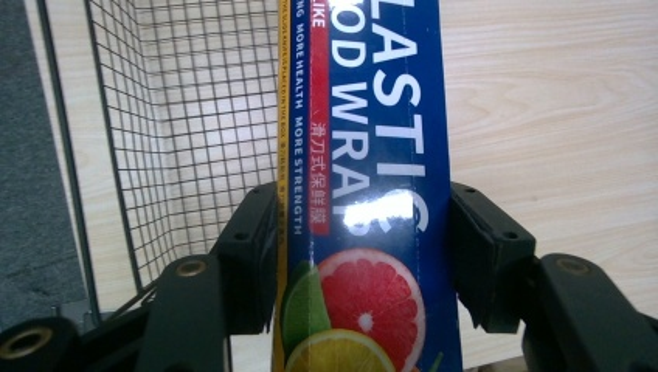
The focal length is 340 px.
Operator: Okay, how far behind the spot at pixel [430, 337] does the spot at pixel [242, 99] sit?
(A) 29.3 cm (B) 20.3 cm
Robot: B
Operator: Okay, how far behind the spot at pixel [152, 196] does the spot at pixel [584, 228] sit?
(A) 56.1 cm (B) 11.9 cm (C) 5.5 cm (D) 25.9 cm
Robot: C
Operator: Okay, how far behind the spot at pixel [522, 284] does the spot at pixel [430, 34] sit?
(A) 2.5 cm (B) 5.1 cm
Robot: A
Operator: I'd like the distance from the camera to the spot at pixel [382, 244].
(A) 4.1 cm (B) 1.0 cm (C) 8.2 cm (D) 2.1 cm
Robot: C
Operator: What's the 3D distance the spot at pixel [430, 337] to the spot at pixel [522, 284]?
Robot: 2.4 cm.
